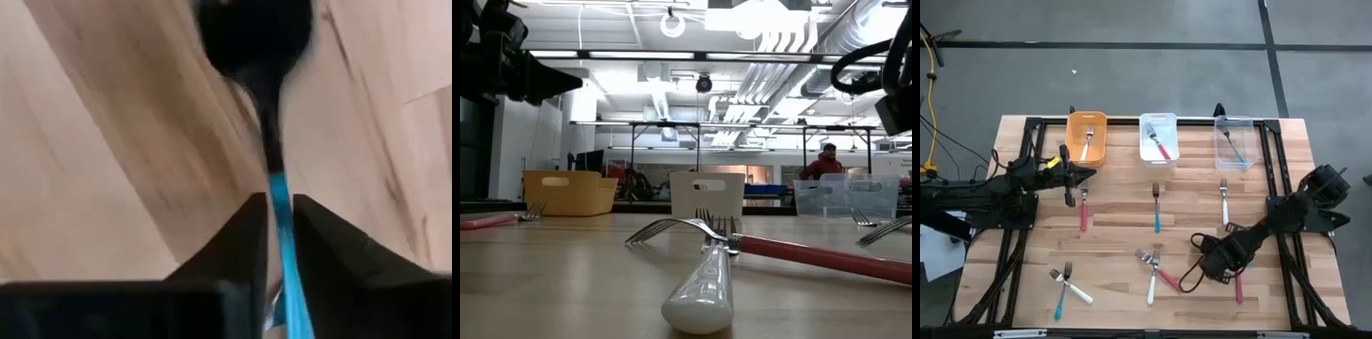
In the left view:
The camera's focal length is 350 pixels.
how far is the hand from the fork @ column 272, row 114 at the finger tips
29 mm
